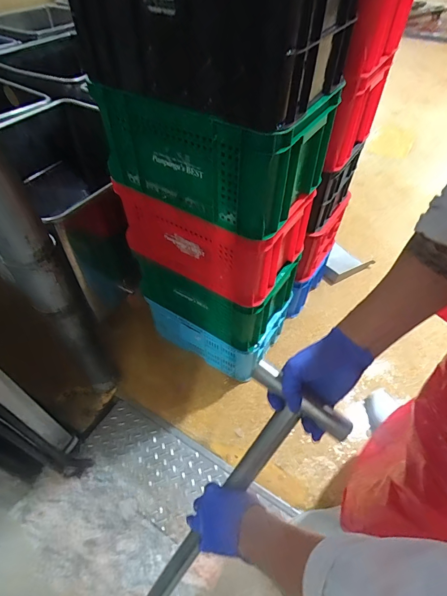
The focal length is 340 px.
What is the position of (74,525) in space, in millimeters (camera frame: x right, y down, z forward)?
(-458, 699, 1051)

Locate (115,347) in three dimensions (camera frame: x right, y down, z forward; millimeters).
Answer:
(-454, 206, 1435)

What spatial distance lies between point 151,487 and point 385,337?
102.7cm

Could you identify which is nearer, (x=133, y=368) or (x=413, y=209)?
(x=133, y=368)

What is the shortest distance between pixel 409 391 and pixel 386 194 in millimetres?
1363

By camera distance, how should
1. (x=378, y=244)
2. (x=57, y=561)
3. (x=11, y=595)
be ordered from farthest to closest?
(x=378, y=244)
(x=57, y=561)
(x=11, y=595)

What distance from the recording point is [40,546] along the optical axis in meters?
0.999

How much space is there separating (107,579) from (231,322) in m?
0.800

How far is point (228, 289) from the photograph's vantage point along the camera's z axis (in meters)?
0.963

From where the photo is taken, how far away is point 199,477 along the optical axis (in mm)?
1174

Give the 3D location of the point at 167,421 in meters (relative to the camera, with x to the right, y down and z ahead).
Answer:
(-0.211, 0.464, 1.281)

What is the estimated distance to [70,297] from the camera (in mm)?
929

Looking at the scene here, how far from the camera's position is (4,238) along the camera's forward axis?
2.364 feet

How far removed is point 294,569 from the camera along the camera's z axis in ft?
2.167

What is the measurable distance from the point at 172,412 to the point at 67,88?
1.520m

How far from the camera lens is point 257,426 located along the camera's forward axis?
1264 millimetres

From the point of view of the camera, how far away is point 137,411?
4.280ft

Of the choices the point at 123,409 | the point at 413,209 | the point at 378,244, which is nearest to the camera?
the point at 123,409

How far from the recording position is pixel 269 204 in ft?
2.433

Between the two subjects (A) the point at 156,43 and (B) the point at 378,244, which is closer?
(A) the point at 156,43

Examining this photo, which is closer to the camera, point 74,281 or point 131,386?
point 74,281

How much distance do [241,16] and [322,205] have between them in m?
0.668

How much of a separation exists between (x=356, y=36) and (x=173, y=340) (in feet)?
3.766
